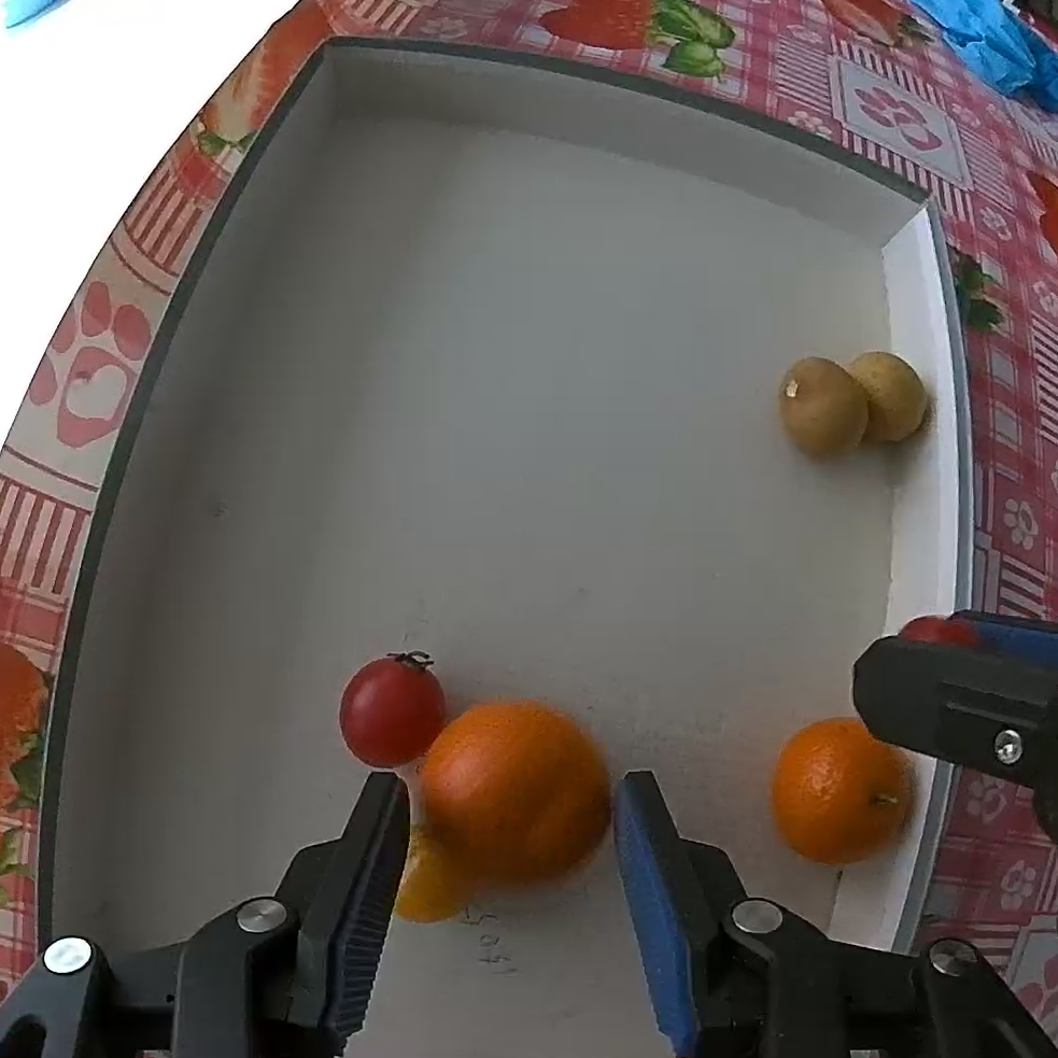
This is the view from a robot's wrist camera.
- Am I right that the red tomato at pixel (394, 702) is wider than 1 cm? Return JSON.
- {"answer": true}
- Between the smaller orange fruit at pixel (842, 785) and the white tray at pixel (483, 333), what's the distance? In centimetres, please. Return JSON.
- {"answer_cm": 15.3}
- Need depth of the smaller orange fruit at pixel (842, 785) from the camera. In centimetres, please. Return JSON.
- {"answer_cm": 14.0}
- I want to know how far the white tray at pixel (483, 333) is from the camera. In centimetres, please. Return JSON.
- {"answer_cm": 17.7}
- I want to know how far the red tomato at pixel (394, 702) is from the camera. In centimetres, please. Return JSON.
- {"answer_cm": 14.3}
